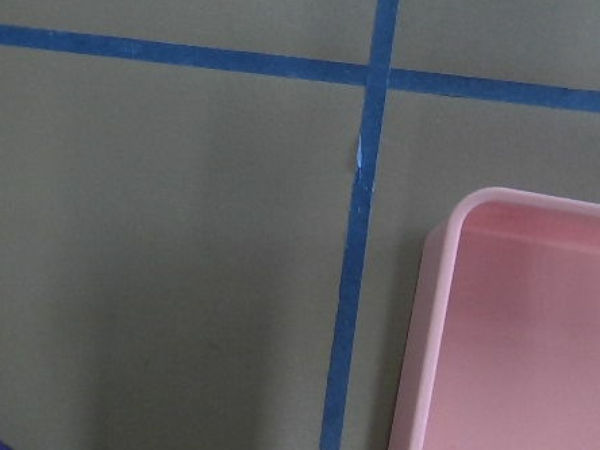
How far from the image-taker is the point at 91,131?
308 mm

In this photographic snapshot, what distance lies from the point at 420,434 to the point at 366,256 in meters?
0.115

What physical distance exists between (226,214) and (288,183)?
0.034 m

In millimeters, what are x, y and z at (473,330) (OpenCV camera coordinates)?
(82, 50, 295)

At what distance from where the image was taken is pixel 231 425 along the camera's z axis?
30.4cm

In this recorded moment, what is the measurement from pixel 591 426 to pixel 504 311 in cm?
6.7

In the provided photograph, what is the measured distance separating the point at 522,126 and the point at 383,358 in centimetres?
12.9

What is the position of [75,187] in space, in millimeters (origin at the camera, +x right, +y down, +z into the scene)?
(-111, -19, 309)

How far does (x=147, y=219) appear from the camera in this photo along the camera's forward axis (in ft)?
1.006

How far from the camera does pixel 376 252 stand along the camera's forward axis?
0.301 m

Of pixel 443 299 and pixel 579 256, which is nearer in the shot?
pixel 443 299

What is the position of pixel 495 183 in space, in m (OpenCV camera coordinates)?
(0.093, -0.020, 0.298)

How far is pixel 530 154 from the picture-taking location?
297 mm

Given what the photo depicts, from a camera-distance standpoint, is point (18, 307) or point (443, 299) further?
point (18, 307)

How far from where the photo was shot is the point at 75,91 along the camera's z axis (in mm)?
309

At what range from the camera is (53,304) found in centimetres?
30.9

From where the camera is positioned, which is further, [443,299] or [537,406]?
[537,406]

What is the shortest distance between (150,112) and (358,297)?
13.6cm

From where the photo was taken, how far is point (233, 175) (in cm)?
30.4

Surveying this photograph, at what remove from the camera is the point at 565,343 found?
0.293 meters

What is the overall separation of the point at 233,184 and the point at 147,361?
9.7 centimetres
